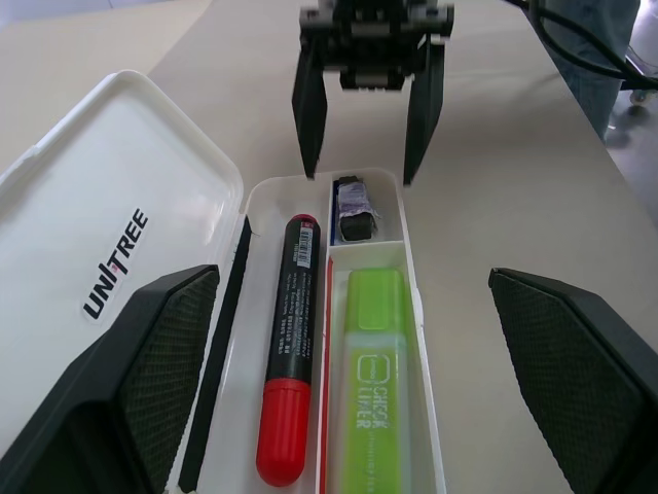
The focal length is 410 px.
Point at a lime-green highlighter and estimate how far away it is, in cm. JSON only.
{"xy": [371, 462], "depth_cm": 13.4}
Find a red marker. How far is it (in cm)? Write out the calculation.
Location: (286, 395)
Edge pixels: (270, 348), (311, 352)
Size in pixels = √((311 − 270)² + (352 − 348)²) = 41 px
Actual size ≈ 1.7 cm
Distance from the camera = focal length × actual size / size in pixels = 410 × 1.7 / 41 = 17.0 cm
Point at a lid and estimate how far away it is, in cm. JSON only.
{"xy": [124, 200], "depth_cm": 16.7}
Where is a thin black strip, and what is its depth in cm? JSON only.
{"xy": [207, 416], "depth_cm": 16.5}
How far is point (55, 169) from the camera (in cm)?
14.4
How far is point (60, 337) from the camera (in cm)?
12.8
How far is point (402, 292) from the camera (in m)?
0.184
